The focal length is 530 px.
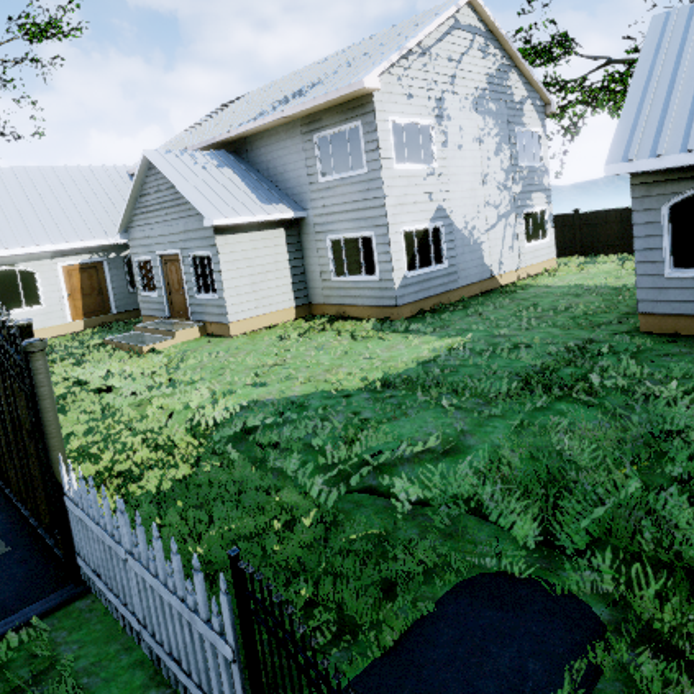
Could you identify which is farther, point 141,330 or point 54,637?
point 141,330

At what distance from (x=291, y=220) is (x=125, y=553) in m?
13.4

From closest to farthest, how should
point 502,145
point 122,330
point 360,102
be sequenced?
point 360,102, point 502,145, point 122,330

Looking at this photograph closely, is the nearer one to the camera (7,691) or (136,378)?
(7,691)

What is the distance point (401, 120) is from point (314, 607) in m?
12.6

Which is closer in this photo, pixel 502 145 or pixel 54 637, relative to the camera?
pixel 54 637

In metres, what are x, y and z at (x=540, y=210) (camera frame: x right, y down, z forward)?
(7.58, -5.41, 19.88)

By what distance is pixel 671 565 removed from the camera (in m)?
4.45

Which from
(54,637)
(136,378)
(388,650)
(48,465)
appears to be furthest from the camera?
(136,378)

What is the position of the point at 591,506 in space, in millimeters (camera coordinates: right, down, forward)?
(2390, 1516, 5299)

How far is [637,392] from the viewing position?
7.52 m

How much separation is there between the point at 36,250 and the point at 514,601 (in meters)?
19.4

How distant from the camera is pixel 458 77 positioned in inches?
610

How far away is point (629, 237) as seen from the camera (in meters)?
22.1

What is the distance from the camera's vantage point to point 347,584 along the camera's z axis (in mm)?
4831

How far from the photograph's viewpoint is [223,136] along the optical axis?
17.2 meters

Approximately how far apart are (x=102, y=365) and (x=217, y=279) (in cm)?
374

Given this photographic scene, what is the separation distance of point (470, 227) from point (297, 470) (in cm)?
1184

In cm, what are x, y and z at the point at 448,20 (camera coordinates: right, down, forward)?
(311, -1004, 1494)

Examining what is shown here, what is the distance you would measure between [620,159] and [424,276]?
664 centimetres

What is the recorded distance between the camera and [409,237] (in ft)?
47.8

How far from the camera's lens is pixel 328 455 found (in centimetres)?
697

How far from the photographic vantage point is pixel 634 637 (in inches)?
146
